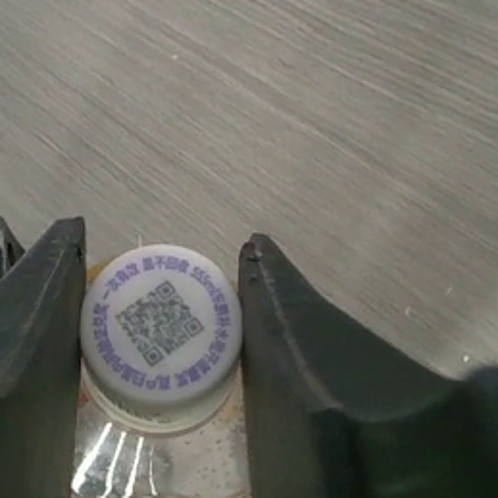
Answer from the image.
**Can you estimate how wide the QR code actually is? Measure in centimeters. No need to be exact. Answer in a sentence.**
It's about 1 cm across.

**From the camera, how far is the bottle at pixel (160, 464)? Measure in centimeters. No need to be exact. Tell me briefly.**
Estimated at 16 cm.

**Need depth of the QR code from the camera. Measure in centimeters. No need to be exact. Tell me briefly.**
Roughly 13 cm from the viewpoint.

